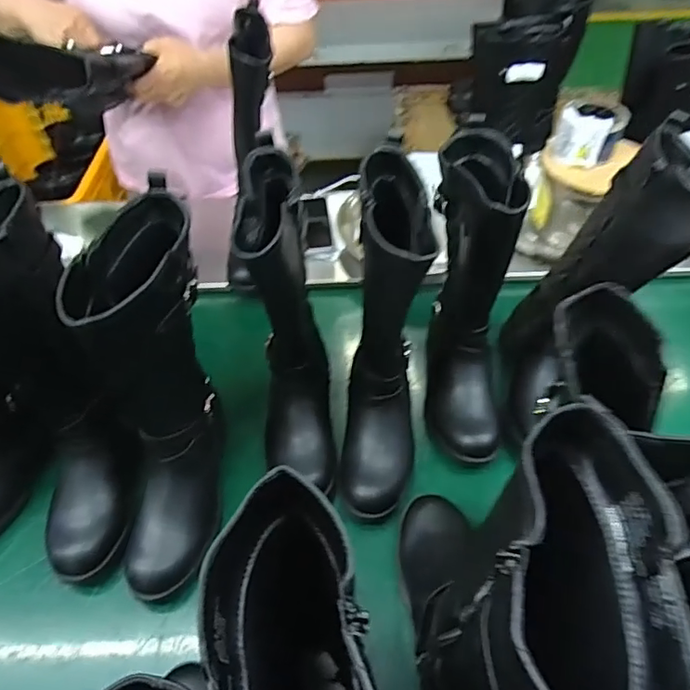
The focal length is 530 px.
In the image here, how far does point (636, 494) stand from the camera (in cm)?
26.8

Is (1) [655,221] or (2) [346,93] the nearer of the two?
(1) [655,221]

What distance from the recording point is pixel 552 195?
2.742ft

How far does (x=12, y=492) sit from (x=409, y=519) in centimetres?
44.4

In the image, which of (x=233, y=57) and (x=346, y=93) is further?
(x=346, y=93)

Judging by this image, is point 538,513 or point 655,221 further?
point 655,221

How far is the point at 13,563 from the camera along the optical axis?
1.906 feet

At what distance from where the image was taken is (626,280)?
54.0 centimetres

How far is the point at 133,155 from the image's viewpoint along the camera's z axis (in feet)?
3.337

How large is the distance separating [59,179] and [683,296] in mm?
1488

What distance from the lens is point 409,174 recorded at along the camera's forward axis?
0.491m

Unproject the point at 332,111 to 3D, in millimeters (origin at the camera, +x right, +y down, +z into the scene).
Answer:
(-58, -1065, 2441)

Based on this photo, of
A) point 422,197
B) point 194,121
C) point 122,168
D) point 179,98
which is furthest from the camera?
point 122,168

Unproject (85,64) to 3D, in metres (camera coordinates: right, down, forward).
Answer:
(-0.289, -0.312, 0.584)

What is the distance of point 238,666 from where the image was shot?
0.776 ft

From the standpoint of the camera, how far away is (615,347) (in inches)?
15.38

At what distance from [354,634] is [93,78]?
0.636m

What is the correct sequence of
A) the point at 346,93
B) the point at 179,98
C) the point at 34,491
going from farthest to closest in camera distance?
the point at 346,93
the point at 179,98
the point at 34,491

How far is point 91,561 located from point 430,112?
142.5 cm

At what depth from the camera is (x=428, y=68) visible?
7.235 feet

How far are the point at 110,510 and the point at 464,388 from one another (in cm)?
42.1

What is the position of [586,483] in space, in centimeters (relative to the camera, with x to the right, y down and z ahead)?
(13.0, 7.5, 29.3)

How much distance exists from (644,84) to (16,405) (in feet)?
3.721
